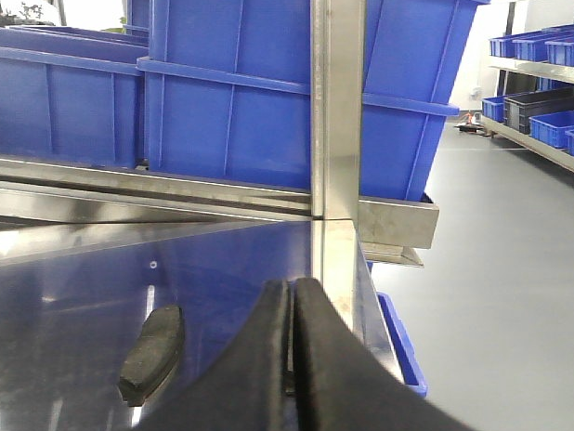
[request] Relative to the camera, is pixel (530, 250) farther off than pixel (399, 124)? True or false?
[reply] true
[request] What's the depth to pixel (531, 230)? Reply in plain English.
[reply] The camera is 2725 millimeters from pixel (531, 230).
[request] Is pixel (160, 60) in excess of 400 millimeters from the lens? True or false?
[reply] true
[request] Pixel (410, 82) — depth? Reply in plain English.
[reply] The depth is 678 millimeters.
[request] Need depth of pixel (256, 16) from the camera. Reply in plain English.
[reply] Depth: 627 millimeters.
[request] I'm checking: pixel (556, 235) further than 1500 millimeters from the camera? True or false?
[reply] true
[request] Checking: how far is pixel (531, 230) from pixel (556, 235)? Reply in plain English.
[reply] 129 millimeters
